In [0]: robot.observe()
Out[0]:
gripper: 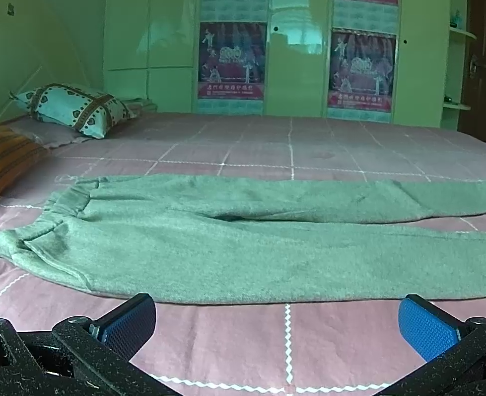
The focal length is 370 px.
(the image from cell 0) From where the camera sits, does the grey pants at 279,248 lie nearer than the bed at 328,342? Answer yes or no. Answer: no
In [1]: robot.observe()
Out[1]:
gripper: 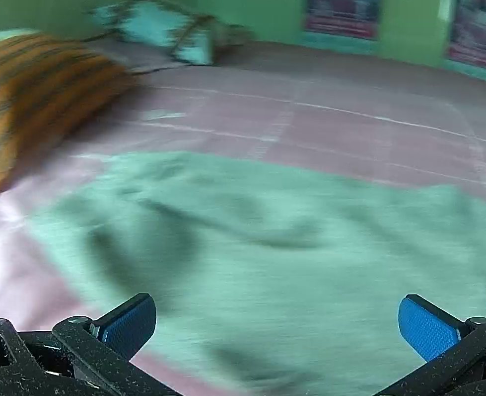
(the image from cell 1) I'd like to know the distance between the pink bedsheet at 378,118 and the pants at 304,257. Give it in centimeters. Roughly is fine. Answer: 41
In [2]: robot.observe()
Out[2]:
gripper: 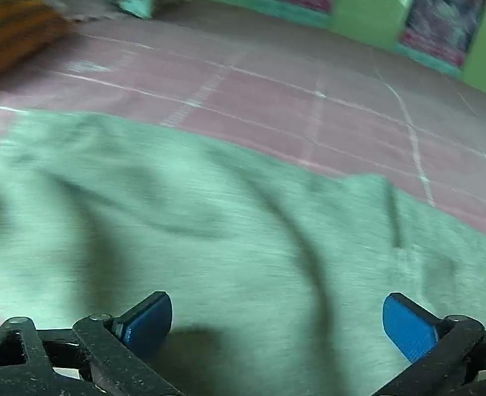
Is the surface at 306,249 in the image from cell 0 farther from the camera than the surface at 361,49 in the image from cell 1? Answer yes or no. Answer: no
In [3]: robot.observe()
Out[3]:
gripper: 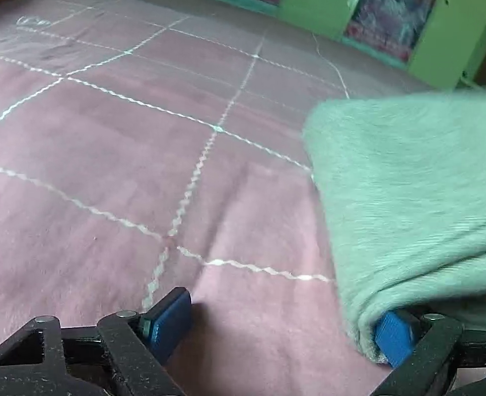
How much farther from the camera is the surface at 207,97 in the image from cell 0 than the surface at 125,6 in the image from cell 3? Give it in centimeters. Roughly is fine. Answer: 154
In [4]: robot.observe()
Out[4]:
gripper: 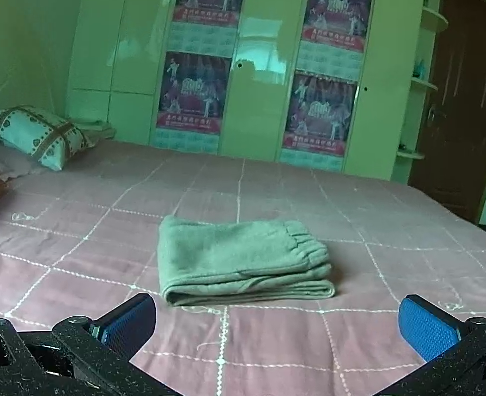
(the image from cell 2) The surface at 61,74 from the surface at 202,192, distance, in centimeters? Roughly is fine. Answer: 33
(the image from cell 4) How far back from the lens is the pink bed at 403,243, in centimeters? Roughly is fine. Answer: 91
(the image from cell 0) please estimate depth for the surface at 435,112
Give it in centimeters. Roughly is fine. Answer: 209
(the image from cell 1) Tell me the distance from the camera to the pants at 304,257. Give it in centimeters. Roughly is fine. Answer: 28
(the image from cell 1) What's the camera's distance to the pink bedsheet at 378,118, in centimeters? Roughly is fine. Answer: 60
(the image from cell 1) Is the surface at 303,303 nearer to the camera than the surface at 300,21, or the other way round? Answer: surface at 303,303
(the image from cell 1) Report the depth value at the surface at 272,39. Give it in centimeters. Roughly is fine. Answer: 190
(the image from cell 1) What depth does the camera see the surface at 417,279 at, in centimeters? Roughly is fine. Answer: 26
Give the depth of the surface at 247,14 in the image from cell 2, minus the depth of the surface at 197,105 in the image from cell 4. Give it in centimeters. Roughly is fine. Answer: -105
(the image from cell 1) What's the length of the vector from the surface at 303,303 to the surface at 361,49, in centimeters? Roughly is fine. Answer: 186
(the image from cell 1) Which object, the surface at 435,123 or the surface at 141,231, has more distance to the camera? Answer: surface at 435,123
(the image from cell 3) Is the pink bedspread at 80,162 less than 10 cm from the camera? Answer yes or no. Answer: no
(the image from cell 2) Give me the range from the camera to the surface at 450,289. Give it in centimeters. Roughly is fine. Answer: 25
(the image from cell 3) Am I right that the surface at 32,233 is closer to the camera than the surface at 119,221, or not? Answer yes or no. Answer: yes
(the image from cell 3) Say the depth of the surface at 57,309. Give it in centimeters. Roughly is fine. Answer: 13
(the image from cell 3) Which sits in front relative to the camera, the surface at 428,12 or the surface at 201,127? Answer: surface at 201,127
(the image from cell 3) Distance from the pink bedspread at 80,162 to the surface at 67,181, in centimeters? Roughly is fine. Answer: 2
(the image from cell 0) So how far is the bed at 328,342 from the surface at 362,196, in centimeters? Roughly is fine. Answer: 40
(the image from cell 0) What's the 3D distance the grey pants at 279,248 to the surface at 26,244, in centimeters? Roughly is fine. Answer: 33
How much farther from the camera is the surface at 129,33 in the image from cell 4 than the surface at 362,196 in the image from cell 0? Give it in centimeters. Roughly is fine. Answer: 137
